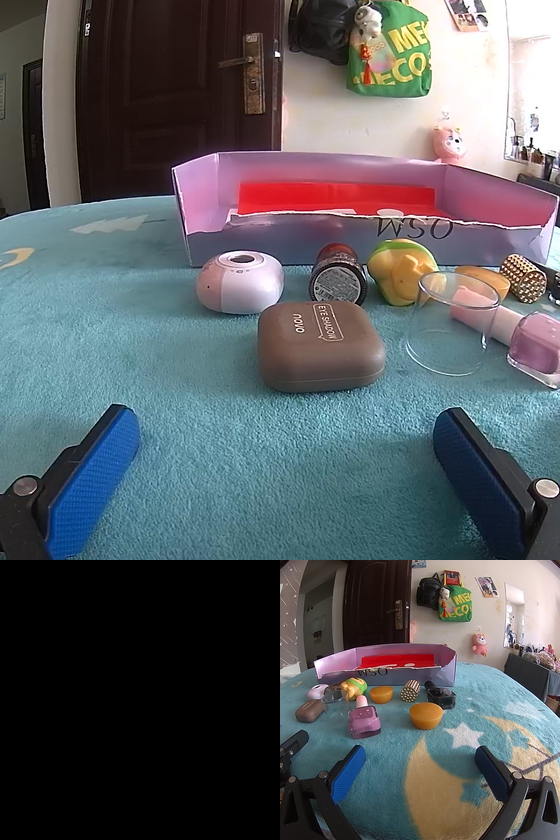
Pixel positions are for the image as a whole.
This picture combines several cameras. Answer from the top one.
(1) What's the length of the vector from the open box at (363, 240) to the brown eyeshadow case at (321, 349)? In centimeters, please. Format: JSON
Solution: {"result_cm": 12.5}
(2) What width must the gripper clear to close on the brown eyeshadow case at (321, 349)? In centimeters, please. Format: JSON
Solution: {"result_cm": 4.6}
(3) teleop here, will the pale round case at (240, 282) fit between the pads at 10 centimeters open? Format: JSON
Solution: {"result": true}
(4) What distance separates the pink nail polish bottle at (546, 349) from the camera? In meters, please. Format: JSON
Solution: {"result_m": 0.124}
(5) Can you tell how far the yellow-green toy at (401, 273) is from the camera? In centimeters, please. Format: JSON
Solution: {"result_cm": 17.6}
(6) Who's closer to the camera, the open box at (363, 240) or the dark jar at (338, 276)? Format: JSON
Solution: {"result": "dark jar"}
